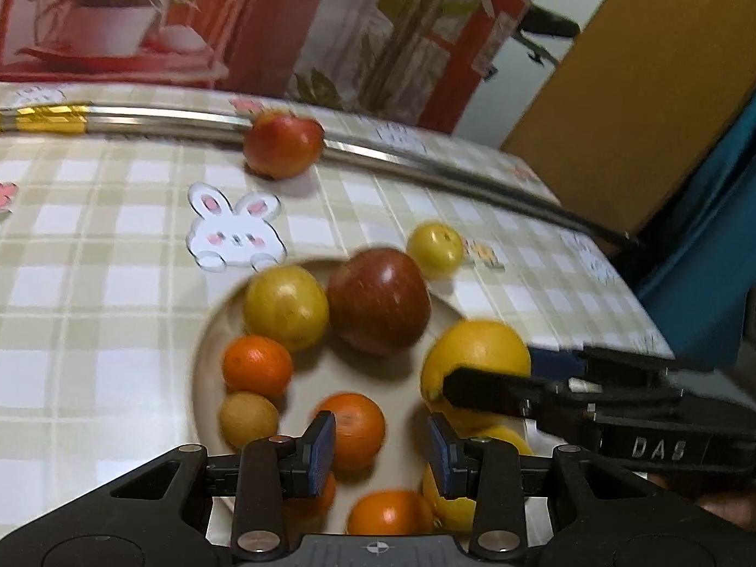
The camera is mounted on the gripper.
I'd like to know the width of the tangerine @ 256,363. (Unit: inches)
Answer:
Roughly 1.3 in
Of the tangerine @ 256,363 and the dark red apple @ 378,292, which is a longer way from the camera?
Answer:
The dark red apple
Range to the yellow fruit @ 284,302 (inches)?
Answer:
Roughly 7.8 in
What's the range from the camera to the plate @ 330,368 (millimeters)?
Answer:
Roughly 236 mm
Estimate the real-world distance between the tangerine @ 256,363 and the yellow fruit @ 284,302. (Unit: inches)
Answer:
Roughly 1.4 in
